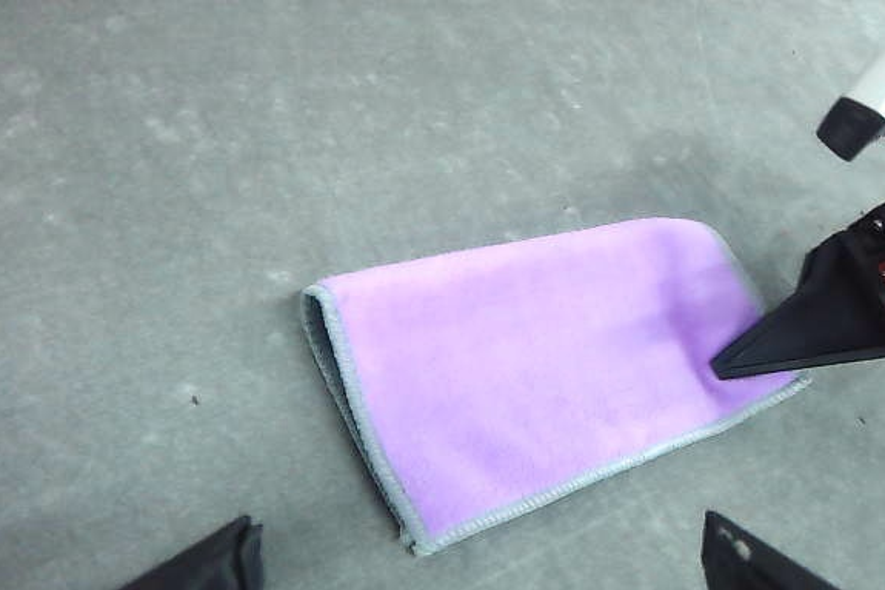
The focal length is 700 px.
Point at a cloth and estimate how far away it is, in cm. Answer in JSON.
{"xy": [502, 376], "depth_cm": 31.7}
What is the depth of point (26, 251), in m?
0.278
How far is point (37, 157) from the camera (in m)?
0.300
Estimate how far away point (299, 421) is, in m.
0.283
